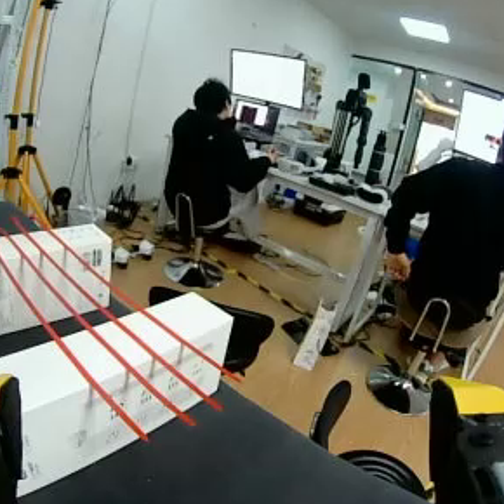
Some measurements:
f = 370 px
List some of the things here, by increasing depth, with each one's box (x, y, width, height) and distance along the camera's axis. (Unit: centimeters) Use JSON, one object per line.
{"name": "black chair", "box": [309, 381, 117, 118], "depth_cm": 68.1}
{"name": "black chair", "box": [148, 285, 127, 89], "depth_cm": 83.7}
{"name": "computer monitor", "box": [231, 49, 75, 60], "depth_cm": 239.2}

